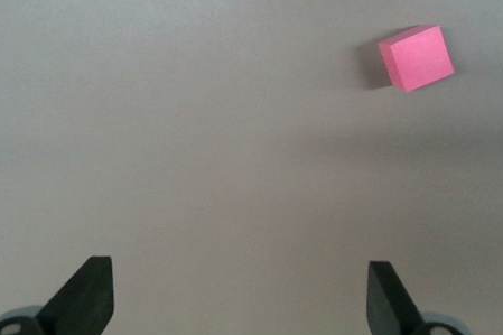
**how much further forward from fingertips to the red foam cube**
The forward distance from the fingertips along the tool axis to the red foam cube is 34.0 cm.

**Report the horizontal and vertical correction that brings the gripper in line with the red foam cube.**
The sideways and vertical offset from the gripper's axis to the red foam cube is 18.0 cm to the right and 10.3 cm up.

